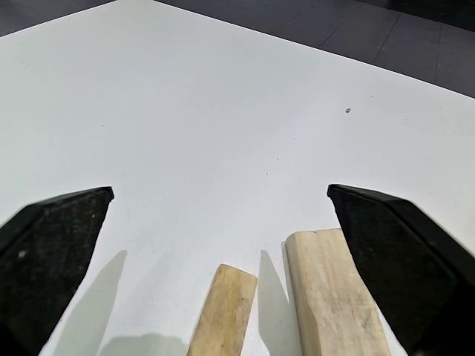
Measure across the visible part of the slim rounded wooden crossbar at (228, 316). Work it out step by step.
Real size ≈ 2.6 cm
Edge pixels: (202, 308), (248, 322)
Apparent size = √((248 - 202)² + (322 - 308)²) = 48 px
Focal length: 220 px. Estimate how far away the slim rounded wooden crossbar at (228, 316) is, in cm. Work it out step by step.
Depth = focal length × real size / apparent size = 220 × 2.6 / 48 = 11.9 cm
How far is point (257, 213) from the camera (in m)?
0.17
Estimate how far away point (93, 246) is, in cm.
8.5
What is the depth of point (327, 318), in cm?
12.0
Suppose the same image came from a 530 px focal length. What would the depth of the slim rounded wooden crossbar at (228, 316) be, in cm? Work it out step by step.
Depth = focal length × real size / apparent size = 530 × 2.6 / 48 = 28.7 cm
